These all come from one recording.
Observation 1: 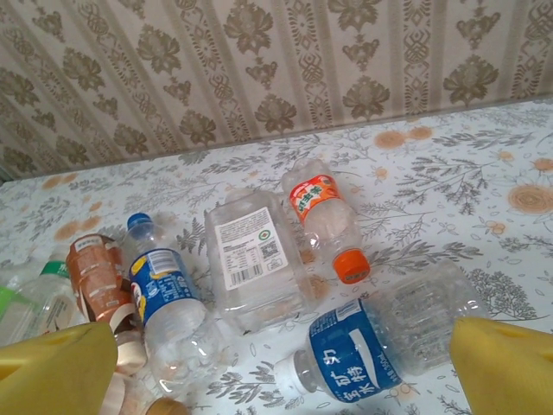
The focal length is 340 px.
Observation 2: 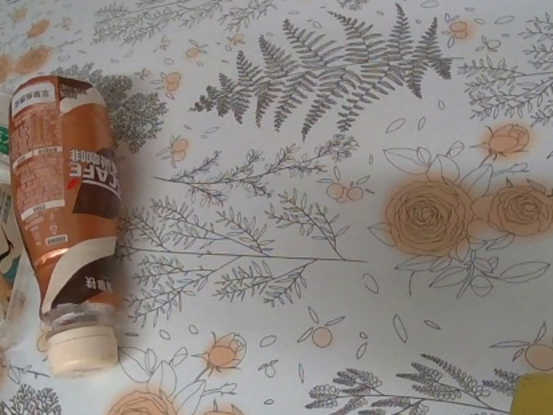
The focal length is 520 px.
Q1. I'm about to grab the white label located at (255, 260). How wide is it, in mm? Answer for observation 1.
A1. 58 mm

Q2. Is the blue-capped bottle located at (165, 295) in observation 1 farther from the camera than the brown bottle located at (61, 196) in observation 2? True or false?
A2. true

